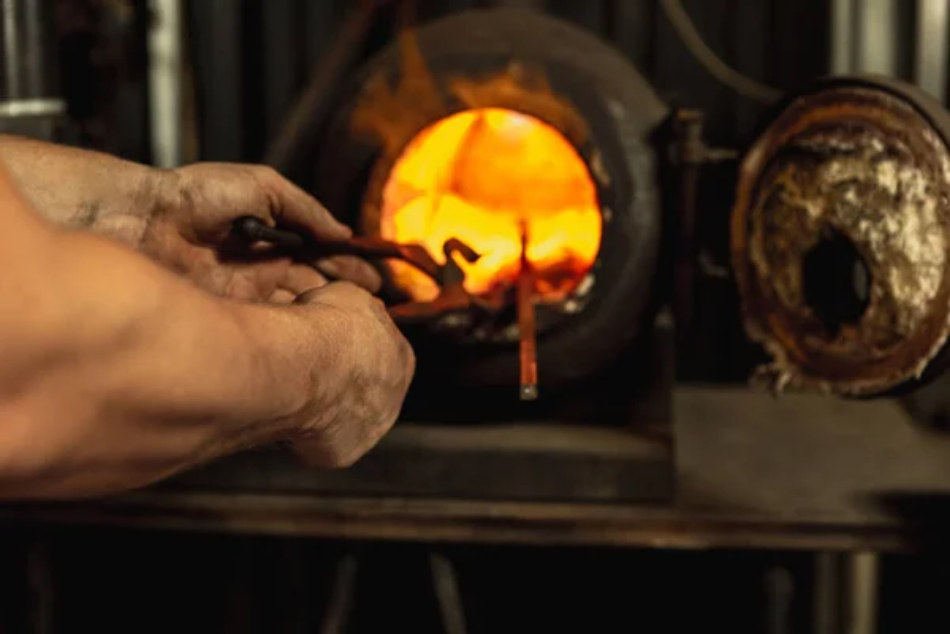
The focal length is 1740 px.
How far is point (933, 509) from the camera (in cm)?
155.4
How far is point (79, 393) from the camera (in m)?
1.06
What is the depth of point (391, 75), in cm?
168.2
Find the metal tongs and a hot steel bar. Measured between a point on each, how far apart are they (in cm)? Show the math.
Metal tongs: at (385, 251), depth ≈ 150.8 cm
Hot steel bar: at (526, 325), depth ≈ 156.2 cm
Offset in the image plane ≈ 14.0 cm
Depth offset = 156.2 − 150.8 = 5.4 cm
Straight-line distance = √(offset in the image plane² + depth offset²) = √(14.0² + 5.4²) = 15.0 cm
